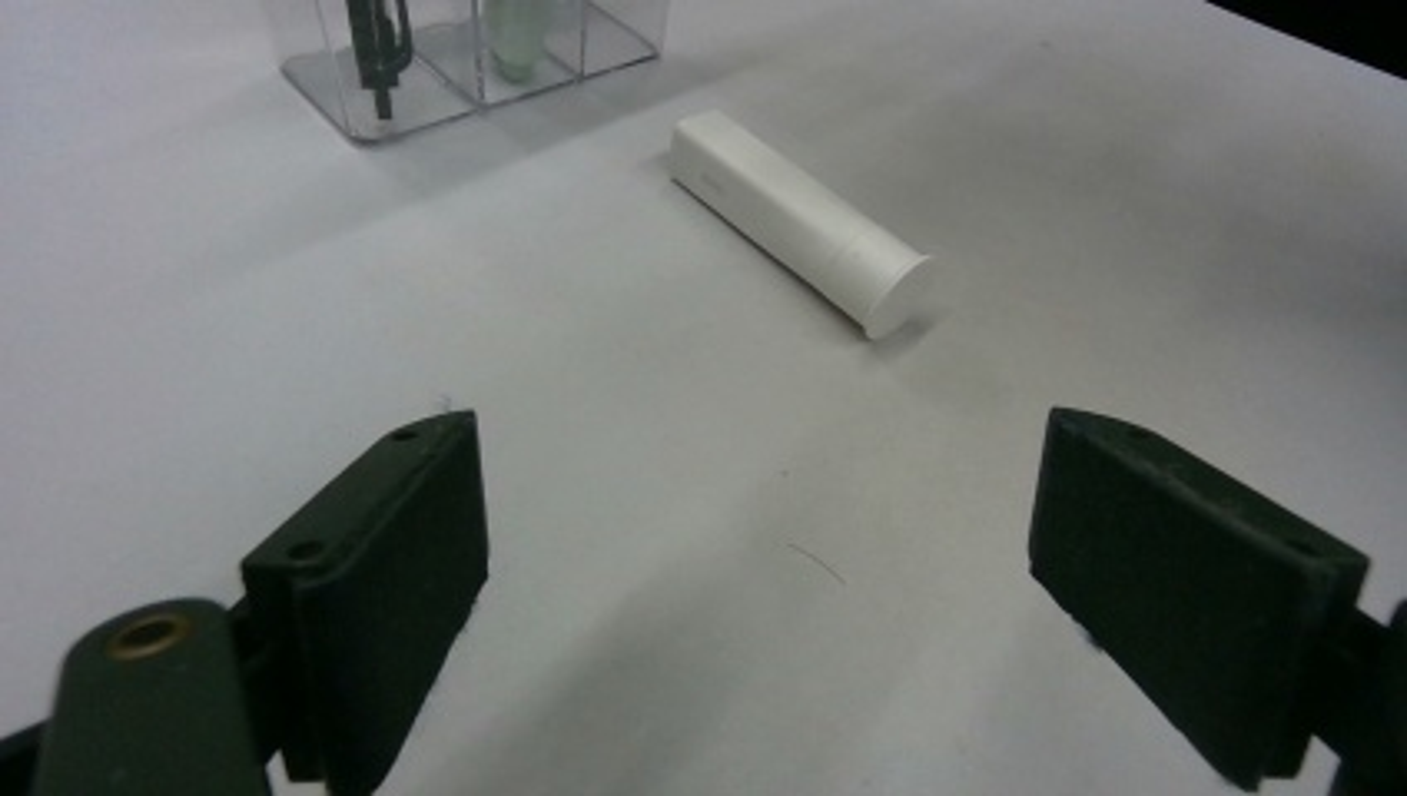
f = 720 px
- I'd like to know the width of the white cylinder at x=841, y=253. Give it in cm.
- Approximately 2.3 cm.
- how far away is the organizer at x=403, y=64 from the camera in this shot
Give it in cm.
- Approximately 20.9 cm.
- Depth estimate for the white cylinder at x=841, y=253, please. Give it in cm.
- Approximately 19.2 cm.
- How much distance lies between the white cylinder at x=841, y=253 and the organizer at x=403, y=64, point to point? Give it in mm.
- Approximately 139 mm.
